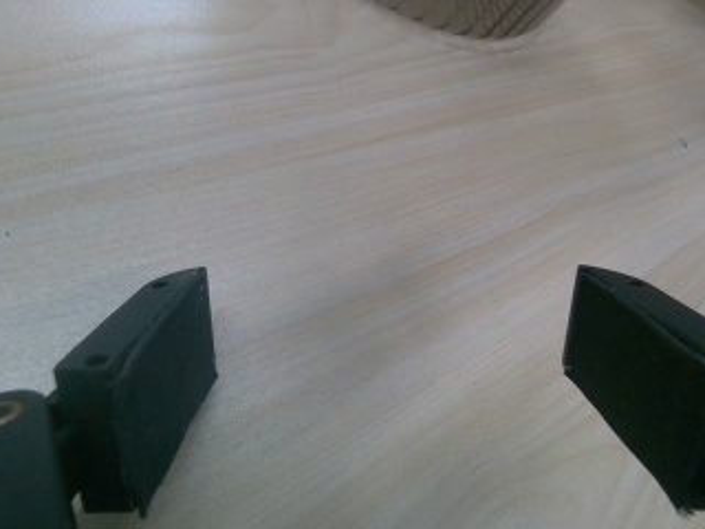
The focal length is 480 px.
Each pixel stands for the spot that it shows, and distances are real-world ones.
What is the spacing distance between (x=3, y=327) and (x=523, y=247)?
0.488 feet

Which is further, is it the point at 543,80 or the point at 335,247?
the point at 543,80

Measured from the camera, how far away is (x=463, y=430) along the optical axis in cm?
12.6

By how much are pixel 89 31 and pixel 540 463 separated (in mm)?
172

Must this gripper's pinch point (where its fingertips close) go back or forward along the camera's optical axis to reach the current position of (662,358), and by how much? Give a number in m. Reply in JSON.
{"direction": "back", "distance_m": 0.041}

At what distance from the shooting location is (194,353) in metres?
0.08

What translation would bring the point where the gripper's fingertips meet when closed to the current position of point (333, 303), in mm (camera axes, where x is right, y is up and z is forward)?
(-13, -3, 12)

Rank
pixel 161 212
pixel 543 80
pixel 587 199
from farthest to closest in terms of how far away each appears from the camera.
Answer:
pixel 543 80 > pixel 587 199 > pixel 161 212

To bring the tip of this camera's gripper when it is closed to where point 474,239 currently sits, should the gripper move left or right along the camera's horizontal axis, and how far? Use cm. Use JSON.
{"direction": "right", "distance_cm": 3.3}

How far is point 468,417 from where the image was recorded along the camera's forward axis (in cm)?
12.8

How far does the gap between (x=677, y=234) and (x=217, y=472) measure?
0.21 metres

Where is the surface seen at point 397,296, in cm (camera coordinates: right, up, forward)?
(1.3, -0.9, 13.5)

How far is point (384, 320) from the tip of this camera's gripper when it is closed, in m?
0.02

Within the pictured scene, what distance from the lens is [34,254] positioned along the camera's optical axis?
100 mm

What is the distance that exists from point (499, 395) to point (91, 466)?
0.348ft

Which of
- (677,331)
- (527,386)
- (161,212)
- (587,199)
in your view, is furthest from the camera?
(587,199)

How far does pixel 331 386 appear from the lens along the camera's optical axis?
0.12 metres

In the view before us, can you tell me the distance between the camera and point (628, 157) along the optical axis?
0.22 m

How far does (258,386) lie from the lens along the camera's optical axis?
109mm

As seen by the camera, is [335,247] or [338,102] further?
[338,102]

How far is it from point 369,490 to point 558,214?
0.13 metres

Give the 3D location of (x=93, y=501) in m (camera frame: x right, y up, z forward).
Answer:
(-0.035, -0.032, 0.064)

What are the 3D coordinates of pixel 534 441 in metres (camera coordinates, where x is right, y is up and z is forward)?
(0.051, -0.050, 0.134)

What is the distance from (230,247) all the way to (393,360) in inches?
2.02

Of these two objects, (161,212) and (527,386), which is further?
(527,386)

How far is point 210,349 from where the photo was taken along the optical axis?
10.4 centimetres

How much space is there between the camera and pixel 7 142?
10.8 centimetres
